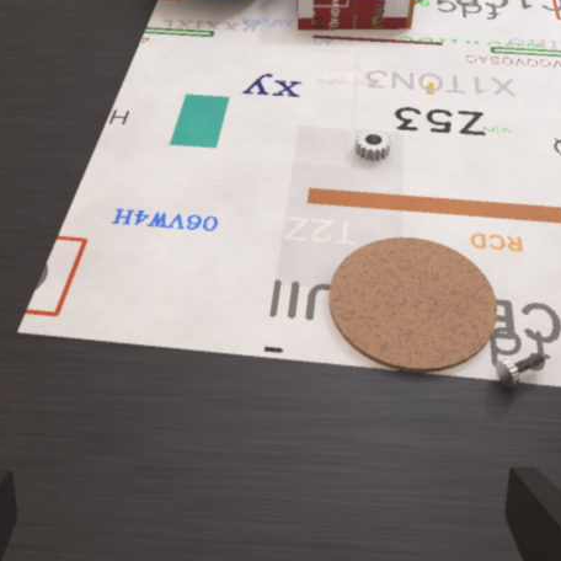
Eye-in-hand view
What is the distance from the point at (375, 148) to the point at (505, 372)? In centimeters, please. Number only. 18.2
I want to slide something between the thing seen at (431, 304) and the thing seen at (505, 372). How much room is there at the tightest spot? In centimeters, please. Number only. 1.2
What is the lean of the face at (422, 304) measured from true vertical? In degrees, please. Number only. 90
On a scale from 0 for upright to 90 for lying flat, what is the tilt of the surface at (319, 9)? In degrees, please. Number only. 0
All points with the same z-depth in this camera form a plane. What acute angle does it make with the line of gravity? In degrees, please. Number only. 51
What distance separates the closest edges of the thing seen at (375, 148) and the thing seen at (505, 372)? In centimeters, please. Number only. 17.1
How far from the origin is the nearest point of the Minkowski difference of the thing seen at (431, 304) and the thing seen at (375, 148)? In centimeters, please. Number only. 7.4
